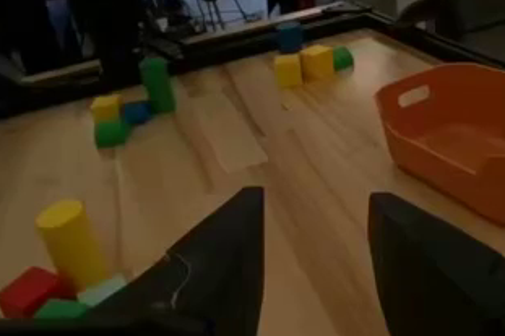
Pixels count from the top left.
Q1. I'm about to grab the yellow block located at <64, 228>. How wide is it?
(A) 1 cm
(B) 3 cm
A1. (B) 3 cm

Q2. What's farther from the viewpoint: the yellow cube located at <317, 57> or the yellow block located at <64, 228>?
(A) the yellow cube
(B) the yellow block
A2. (A) the yellow cube

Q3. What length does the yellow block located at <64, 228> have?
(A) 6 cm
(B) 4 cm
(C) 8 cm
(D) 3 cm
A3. (A) 6 cm

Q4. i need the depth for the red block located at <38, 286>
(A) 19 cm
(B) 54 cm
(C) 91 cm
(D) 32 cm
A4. (D) 32 cm

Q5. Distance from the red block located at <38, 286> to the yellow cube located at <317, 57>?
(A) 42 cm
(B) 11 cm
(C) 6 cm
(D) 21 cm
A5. (A) 42 cm

